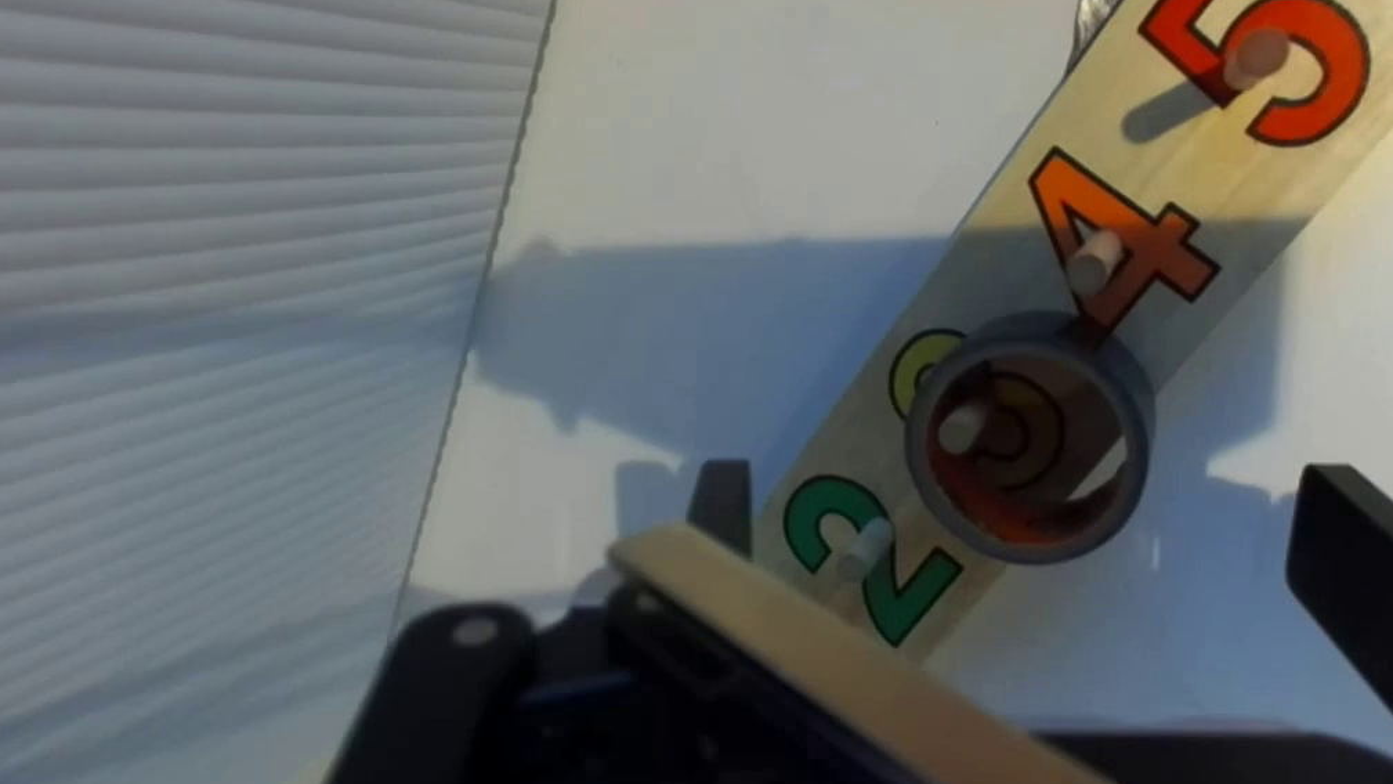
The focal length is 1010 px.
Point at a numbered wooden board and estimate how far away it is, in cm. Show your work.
Pixel: (1164, 158)
Endpoints: (979, 198), (1190, 353)
Apparent size = √((1190 − 979)² + (353 − 198)²) = 262 px
Physical size ≈ 5.3 cm
Distance = focal length × physical size ÷ apparent size = 1010 × 5.3 ÷ 262 = 20.4 cm
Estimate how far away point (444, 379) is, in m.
0.27
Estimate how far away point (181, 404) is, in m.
0.19
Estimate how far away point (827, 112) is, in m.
0.23
